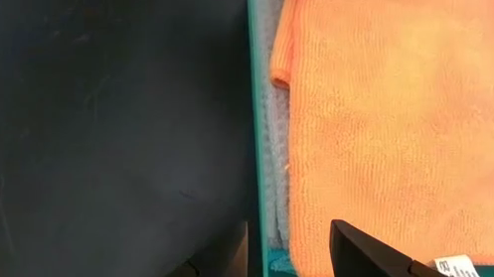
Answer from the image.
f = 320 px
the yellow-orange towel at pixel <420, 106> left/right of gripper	Right.
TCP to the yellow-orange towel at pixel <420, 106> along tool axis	9 cm.
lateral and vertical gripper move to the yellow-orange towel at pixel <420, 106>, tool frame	Right by 8 cm and up by 3 cm.
